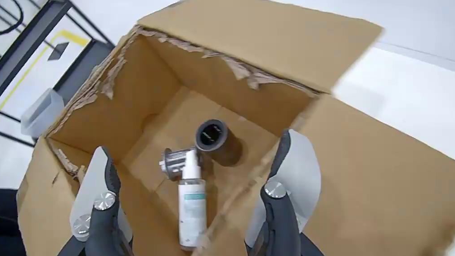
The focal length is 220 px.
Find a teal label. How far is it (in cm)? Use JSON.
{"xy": [191, 208], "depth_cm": 30.3}
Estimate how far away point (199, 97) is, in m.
0.429
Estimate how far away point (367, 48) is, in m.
0.180
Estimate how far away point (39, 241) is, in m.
0.259
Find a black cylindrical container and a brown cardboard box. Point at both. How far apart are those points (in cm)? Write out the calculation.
Black cylindrical container: pixel (219, 142), depth ≈ 29.4 cm
Brown cardboard box: pixel (219, 85), depth ≈ 31.1 cm
Gap across the image ≈ 8.2 cm
Depth gap = 31.1 − 29.4 = 1.7 cm
Straight-line distance = √(gap across the image² + depth gap²) = √(8.2² + 1.7²) = 8.4 cm
